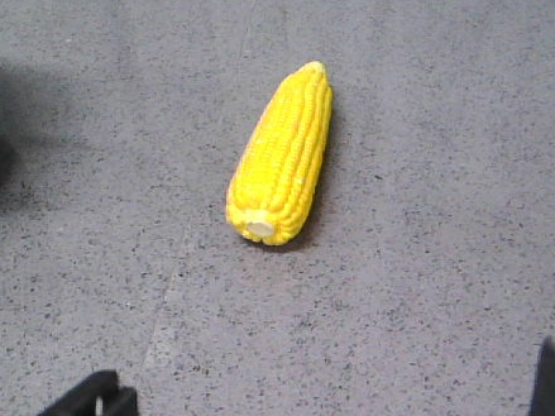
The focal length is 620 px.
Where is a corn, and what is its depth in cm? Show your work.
Location: (269, 194)
Edges: (250, 139), (320, 163)
Apparent size = √((320 − 250)² + (163 − 139)²) = 74 px
True size ≈ 4.7 cm
Depth = focal length × true size / apparent size = 620 × 4.7 / 74 = 39.4 cm
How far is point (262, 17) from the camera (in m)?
0.590
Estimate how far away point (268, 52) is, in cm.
54.8
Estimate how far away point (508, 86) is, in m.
0.514
